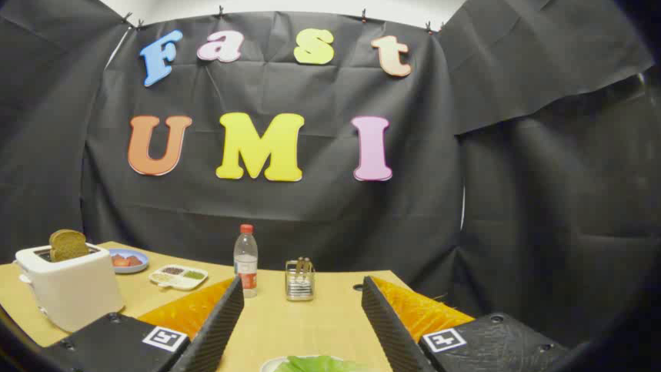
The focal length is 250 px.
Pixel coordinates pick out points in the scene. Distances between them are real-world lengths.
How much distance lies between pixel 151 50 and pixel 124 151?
0.67 metres

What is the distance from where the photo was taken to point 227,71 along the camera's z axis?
96.7 centimetres

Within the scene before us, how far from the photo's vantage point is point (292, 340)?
15.41 inches

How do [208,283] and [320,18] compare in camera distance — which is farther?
[320,18]

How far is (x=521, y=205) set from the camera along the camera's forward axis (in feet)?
2.18

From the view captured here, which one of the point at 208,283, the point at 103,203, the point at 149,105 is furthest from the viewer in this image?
the point at 149,105

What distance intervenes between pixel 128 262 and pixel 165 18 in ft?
5.10

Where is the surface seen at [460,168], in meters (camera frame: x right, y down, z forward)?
(0.601, -0.082, 1.029)

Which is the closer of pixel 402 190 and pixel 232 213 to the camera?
pixel 232 213

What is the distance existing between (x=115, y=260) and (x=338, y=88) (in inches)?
47.61

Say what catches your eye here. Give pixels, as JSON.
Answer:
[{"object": "bread slice", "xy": [68, 246]}, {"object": "toaster", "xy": [70, 286]}]

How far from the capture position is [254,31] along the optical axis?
987mm

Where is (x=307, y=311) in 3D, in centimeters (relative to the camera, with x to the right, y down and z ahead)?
(-5.0, 35.7, 53.6)

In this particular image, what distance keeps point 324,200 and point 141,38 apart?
1.53 meters

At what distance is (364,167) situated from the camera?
1.04 metres

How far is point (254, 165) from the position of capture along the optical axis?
3.235 ft

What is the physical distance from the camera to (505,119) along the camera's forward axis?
2.358 ft

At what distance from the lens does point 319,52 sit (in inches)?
40.64
